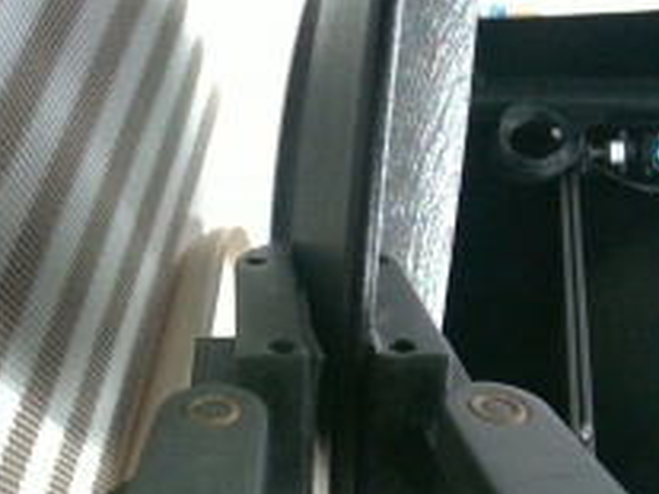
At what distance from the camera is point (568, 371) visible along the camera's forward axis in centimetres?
131.0

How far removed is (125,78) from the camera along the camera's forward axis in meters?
0.178

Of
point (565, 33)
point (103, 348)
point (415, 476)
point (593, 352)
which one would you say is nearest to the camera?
point (415, 476)

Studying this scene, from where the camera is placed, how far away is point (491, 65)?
4.961 ft

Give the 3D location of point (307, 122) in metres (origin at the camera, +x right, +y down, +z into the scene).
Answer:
(-0.004, -0.019, 0.105)

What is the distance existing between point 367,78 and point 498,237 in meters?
1.419

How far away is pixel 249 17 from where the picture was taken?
29.4 cm

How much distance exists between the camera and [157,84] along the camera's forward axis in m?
0.199

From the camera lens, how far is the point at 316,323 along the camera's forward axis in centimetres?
9.3

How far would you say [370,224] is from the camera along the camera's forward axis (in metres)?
0.087

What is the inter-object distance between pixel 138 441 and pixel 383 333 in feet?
0.459

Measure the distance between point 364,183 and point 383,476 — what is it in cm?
3.5

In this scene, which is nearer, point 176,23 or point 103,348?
point 103,348

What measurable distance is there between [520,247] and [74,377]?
1363 mm

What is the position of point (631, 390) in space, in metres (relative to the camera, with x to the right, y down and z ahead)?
(0.541, 0.259, 1.309)

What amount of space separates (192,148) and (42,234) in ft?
0.312

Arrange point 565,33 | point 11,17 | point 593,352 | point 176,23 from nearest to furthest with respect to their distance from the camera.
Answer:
point 11,17 → point 176,23 → point 593,352 → point 565,33

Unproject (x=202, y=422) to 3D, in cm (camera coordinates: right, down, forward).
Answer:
(-1.3, 1.8, 6.9)

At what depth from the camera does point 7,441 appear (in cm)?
13.5

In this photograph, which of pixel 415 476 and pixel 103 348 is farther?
pixel 103 348

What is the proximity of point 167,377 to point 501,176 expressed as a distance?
1.358 metres

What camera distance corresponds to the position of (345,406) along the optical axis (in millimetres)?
85
